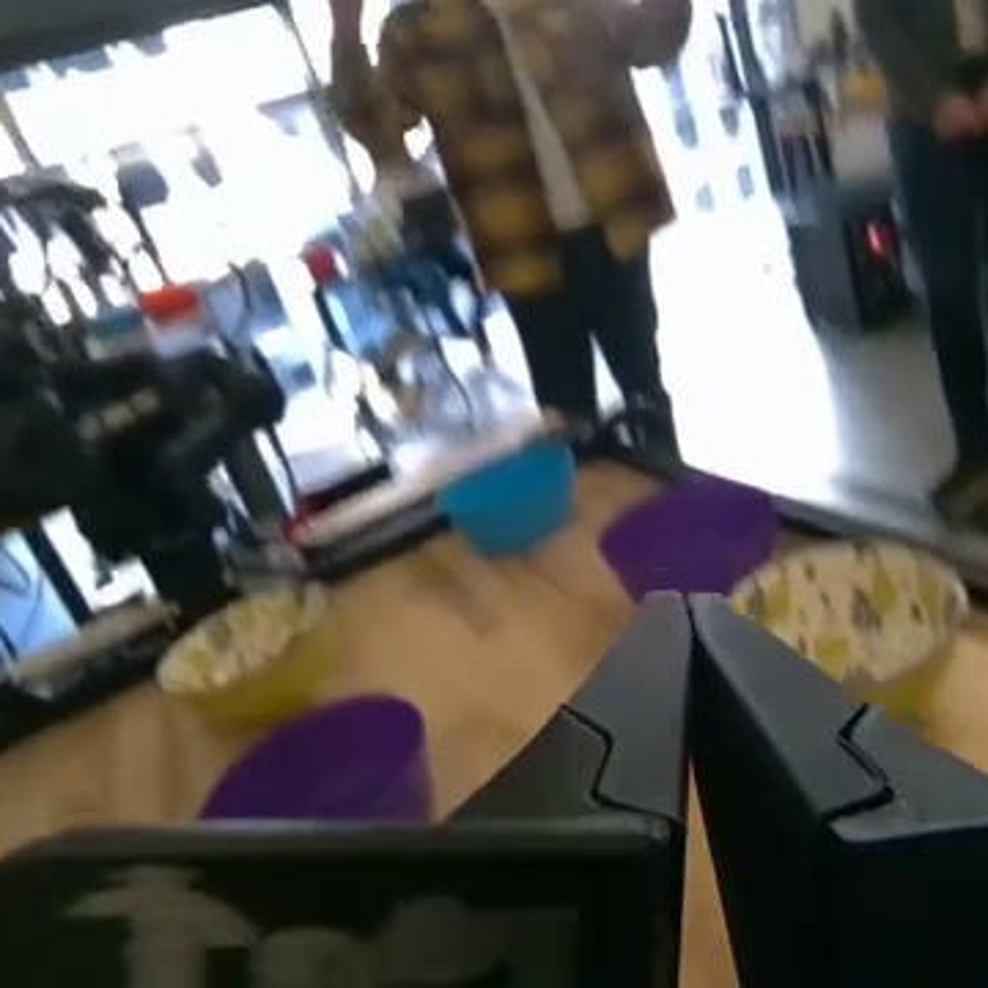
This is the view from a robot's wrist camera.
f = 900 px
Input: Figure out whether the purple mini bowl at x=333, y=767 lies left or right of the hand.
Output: left
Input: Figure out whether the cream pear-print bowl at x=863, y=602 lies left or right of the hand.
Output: right
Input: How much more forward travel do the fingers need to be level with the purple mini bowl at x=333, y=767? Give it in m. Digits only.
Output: 0.319
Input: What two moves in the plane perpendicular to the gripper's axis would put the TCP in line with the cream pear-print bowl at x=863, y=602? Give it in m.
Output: right by 0.117; down by 0.163
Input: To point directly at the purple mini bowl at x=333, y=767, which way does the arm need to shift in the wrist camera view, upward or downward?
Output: down
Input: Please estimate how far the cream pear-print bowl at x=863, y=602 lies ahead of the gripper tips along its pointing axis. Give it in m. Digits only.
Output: 0.322
